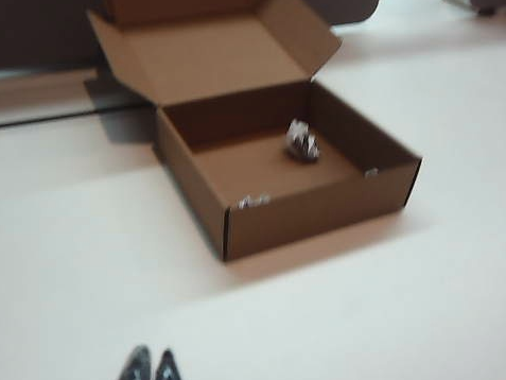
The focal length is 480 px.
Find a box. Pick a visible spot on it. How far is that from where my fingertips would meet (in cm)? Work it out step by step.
Where the fingertips would meet: pixel (153, 368), depth: about 9.5 cm
Box: pixel (224, 47), depth: about 62.7 cm
Ahead = object depth - fingertip depth = 62.7 - 9.5 = 53.2 cm
Right of the fingertips: about 4.0 cm
Down from the fingertips: about -20.5 cm
Distance = sqrt(ahead^2 + right^2 + down^2) = sqrt(53.2^2 + 4.0^2 + (-20.5)^2) = 57.2 cm
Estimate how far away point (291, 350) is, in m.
0.363
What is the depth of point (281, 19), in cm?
65.8
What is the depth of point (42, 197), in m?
0.498
